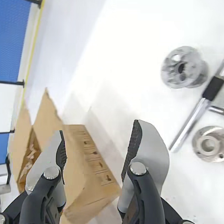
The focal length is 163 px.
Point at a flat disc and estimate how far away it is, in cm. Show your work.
Location: (214, 143)
Opposite edges: (213, 125), (213, 162)
Span in pixels = 162 - 125 = 37 px
Physical span ~ 5.5 cm
Distance from the camera = focal length * physical span / span in pixels = 163 * 5.5 / 37 = 24.2 cm
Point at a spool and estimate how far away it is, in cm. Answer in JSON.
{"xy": [184, 67], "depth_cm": 22.2}
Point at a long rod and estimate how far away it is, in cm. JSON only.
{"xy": [215, 87], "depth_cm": 22.5}
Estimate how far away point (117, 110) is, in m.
0.41
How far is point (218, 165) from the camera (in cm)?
23.8
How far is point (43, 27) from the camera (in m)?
2.35
